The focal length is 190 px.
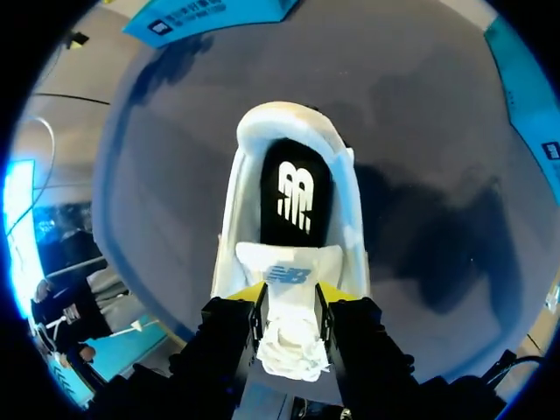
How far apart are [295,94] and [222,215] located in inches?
6.74

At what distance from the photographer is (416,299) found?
0.177 meters

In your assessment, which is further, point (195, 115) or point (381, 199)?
point (195, 115)

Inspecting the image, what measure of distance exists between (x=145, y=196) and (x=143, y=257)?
12.9 cm

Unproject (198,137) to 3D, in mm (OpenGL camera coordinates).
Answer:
(-129, 107, -214)

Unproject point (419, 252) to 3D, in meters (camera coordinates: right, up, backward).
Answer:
(0.146, -0.042, -0.172)

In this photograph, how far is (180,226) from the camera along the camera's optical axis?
239 millimetres

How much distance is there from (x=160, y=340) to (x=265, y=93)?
2.571 m

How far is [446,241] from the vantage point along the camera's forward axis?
16.2 centimetres

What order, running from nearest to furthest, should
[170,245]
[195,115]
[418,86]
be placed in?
[418,86] → [195,115] → [170,245]

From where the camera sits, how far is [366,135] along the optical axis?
17.0cm

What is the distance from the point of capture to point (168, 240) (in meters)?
0.250

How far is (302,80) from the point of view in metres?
0.175

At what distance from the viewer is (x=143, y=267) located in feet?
0.939

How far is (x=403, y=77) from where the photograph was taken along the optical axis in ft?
0.479

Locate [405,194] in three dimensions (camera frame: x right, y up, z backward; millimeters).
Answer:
(120, 22, -169)

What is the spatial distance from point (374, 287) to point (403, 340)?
0.397 feet

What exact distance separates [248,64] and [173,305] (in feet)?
1.417

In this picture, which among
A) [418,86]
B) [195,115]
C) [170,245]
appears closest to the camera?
[418,86]

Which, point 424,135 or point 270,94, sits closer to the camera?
point 424,135

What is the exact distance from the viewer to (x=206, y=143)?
21.2cm

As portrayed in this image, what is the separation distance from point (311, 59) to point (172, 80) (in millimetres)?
253

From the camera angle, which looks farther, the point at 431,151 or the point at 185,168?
the point at 185,168
